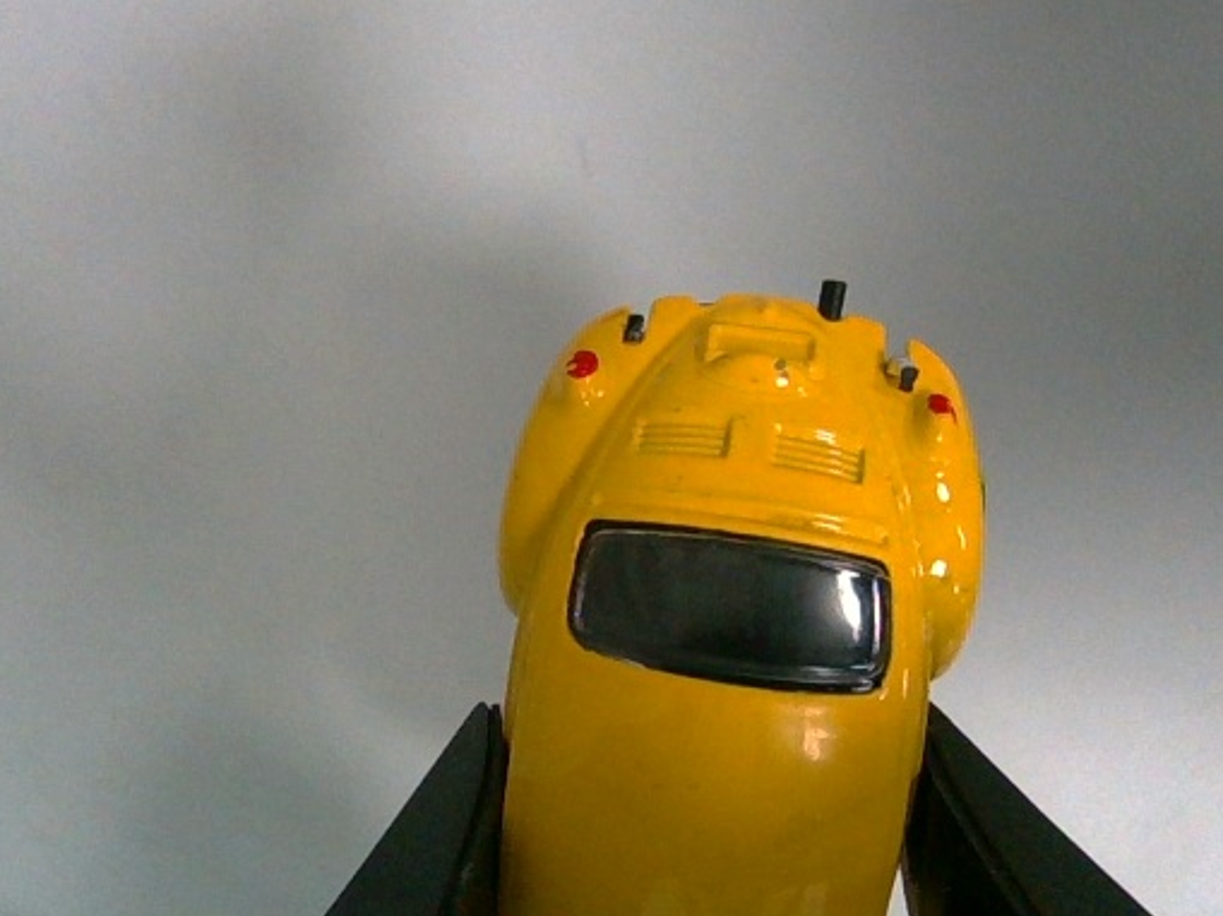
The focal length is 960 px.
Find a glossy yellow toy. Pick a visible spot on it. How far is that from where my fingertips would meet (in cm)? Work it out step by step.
Where the fingertips would meet: at (679, 711), depth ≈ 10.2 cm
Glossy yellow toy: at (743, 544), depth ≈ 7.7 cm
Forward = object depth − fingertip depth = 7.7 − 10.2 = -2.5 cm
Right of the fingertips ≈ 0.3 cm
Down from the fingertips ≈ -1.9 cm
Distance = √(forward² + right² + down²) = √((-2.5)² + 0.3² + (-1.9)²) = 3.2 cm
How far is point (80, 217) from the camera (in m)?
0.230
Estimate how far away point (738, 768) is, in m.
0.074
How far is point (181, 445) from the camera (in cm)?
22.6
